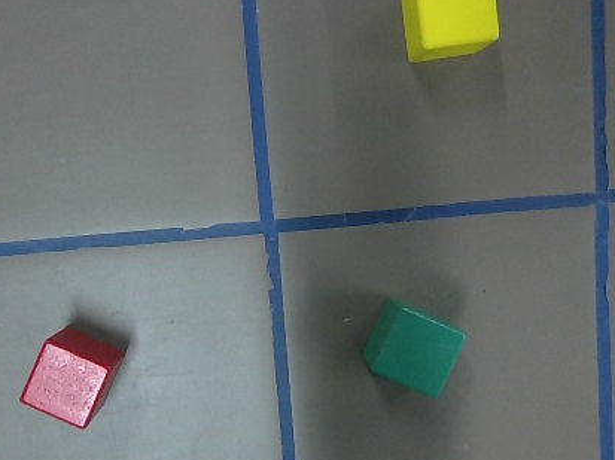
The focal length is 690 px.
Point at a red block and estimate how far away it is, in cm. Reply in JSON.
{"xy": [76, 365], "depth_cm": 46.6}
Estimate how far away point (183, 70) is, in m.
0.491
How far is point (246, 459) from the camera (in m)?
0.525
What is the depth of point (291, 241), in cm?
50.4
